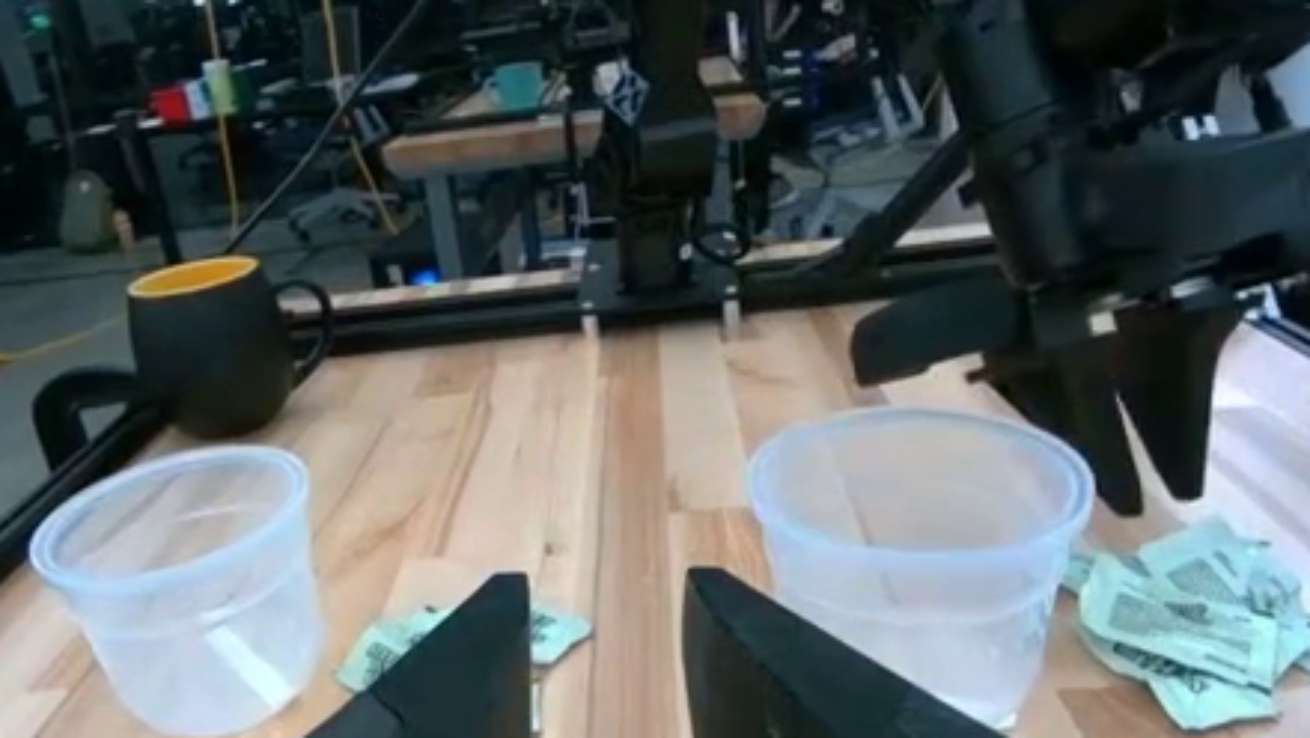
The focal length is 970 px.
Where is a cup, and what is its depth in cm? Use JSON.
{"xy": [921, 507], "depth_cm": 32.9}
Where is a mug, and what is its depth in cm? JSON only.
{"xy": [218, 367], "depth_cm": 62.3}
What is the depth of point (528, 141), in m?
1.882
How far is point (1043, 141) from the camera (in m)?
0.349
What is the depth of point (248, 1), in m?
4.398
